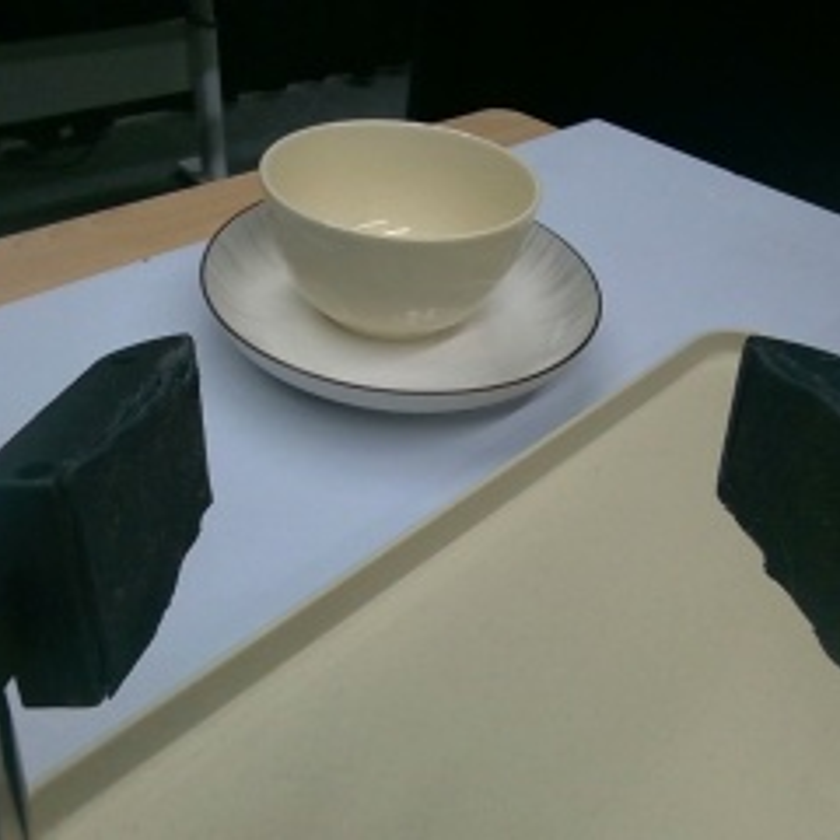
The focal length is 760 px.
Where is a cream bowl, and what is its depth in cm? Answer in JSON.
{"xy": [400, 201], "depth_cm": 38.5}
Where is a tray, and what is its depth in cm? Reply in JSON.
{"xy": [558, 677], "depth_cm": 23.3}
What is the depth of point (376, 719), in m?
0.217
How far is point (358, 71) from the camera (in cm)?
236.6
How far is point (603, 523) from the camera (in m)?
0.282
